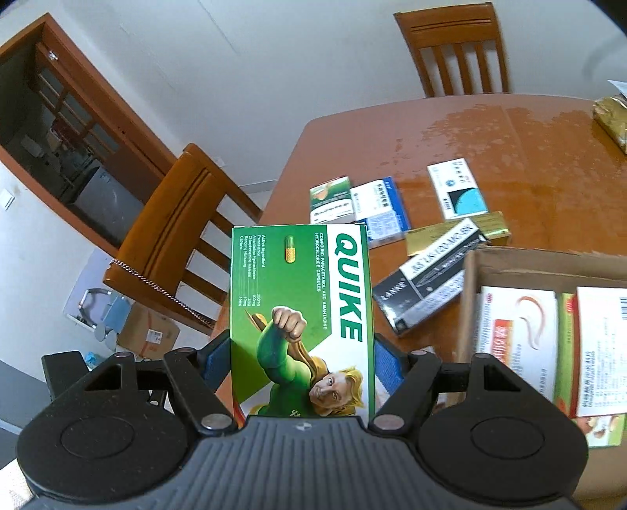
### Depth comparison between the spot at column 253, row 142 and the spot at column 435, row 83: which is farther?
the spot at column 253, row 142

### What's the camera depth reading for the spot at column 509, row 386? Roughly is fine.
63 millimeters

### Can you tell how far the spot at column 274, row 29 is from the camera? Roughly is fine.
909 millimeters

### For this photo, is the spot at column 69, row 327 or the spot at column 424, row 294 closer to the camera?
the spot at column 424, row 294

### Compute the depth of the spot at column 332, row 285 in camera coordinates. Roughly is fine.
122 millimeters

